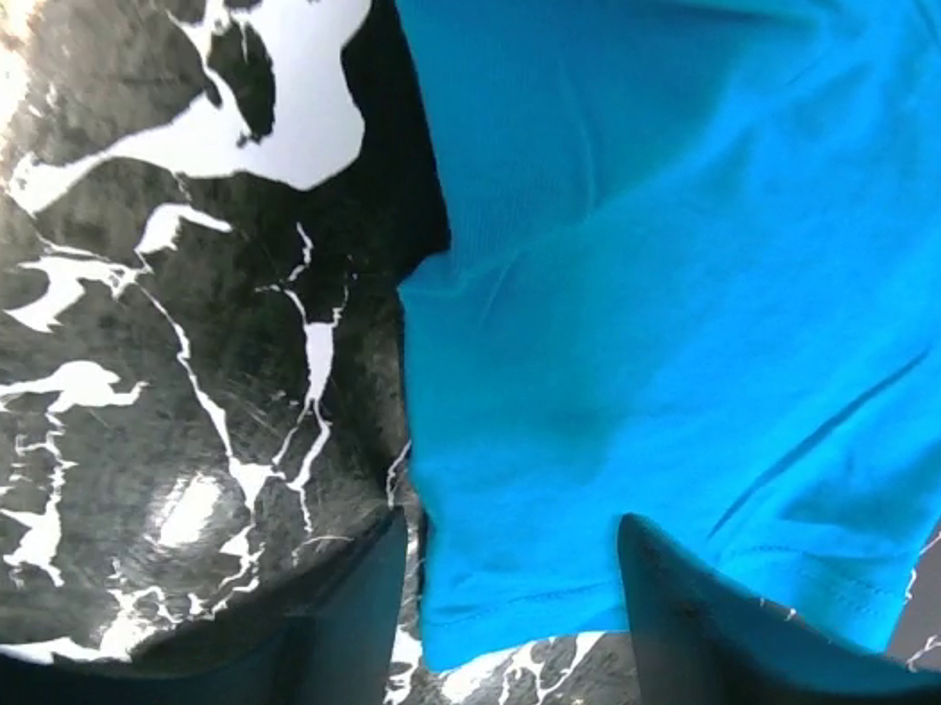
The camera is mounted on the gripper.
would 8 cm of forward travel leave the gripper short of the teal cloth at (759, 285)
Answer:
no
Sideways adjustment for the teal cloth at (759, 285) (centimetres)?
Answer:
right by 4.9
